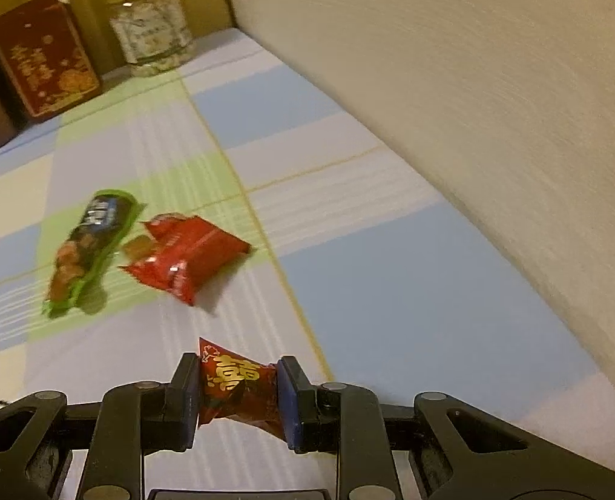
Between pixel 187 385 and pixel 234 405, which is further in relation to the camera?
pixel 234 405

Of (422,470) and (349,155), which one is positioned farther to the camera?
(349,155)

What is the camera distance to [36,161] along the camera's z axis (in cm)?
45.0

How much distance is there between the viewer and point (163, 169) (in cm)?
37.6

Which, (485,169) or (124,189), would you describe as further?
(124,189)

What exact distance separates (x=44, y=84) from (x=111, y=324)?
0.429 m

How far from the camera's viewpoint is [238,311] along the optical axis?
0.827 ft

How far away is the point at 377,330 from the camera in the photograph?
0.750 feet

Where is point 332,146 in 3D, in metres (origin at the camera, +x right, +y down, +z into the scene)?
(0.021, -0.083, 0.357)

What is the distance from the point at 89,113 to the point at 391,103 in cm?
39.8

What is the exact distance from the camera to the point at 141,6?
1.621 feet

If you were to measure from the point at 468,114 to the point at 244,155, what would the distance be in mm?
194

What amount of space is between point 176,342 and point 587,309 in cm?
22.0

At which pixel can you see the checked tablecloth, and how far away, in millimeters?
(391, 263), 260 millimeters

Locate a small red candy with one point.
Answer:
(234, 387)

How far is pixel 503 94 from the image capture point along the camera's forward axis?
20.1cm

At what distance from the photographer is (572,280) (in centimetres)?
19.9

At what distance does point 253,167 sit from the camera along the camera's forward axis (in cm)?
35.3

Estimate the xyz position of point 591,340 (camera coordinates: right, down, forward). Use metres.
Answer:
(0.146, 0.044, 0.194)

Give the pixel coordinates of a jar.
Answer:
[152, 24]
